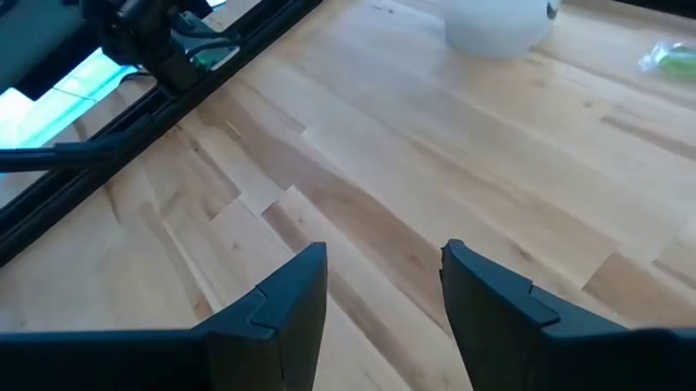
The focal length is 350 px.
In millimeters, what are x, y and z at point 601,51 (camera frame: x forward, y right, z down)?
(333, 235, -138)

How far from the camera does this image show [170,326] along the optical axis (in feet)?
1.064

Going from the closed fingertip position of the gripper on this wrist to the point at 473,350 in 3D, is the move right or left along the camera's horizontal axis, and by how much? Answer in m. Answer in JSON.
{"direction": "right", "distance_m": 0.017}

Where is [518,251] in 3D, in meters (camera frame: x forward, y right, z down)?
(0.268, 0.124, 0.042)

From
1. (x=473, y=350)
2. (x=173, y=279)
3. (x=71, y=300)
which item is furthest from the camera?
(x=71, y=300)

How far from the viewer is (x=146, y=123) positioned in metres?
0.457

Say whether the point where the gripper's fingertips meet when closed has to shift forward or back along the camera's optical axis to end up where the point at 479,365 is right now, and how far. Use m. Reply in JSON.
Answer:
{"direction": "back", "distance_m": 0.030}

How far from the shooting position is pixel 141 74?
563 millimetres

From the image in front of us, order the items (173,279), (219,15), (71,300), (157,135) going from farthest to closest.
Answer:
(219,15) → (157,135) → (71,300) → (173,279)

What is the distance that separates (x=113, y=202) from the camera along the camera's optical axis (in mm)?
432

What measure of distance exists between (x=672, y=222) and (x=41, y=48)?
867 millimetres

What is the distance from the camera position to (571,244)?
259 millimetres

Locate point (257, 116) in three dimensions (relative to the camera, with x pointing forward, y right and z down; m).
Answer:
(0.432, -0.120, -0.097)

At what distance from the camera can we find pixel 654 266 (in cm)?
23.7

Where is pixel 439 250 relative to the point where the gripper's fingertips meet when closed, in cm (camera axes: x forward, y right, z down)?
(17.7, 5.8, 2.6)

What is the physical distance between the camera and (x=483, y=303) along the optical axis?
0.076m

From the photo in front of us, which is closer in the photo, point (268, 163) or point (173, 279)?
point (173, 279)

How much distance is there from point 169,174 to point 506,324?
0.445m

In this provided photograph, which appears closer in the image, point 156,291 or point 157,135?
point 156,291

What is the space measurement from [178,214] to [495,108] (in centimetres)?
35.0

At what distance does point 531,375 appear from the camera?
0.060 m

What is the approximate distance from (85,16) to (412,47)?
1.160 ft

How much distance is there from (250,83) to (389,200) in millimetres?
274

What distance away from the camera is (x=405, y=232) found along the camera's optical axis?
0.991ft

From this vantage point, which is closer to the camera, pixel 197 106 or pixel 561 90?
pixel 561 90

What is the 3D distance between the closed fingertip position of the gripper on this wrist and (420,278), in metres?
0.181

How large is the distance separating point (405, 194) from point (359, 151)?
0.237 ft
